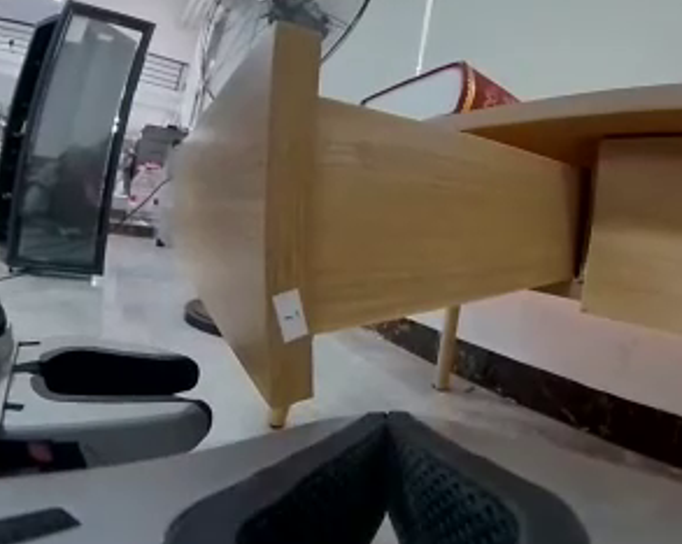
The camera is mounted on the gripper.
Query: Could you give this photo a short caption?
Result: A robot gripper's view of light wooden furniture with a drawer pulled open in a bright room.
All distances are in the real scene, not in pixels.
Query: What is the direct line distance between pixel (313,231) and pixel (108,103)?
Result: 1549 millimetres
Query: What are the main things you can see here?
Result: Wooden furniture with an open drawer, a red object on top, a black-framed glass panel, dark gripper fingers
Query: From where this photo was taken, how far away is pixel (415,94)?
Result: 297 millimetres
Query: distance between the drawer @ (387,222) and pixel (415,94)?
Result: 227 millimetres
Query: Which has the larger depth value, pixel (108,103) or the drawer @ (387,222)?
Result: pixel (108,103)
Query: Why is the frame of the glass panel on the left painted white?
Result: It isn't white; the frame is black.
